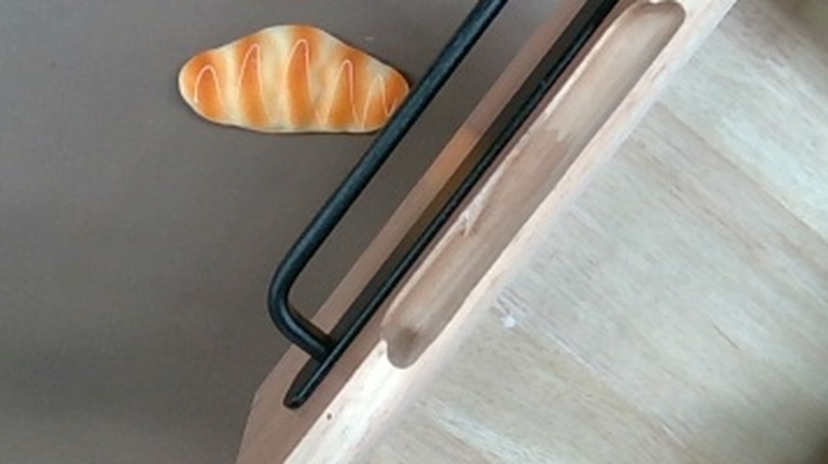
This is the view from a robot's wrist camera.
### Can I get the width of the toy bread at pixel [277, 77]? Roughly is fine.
60 mm

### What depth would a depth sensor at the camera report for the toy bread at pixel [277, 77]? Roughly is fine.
519 mm

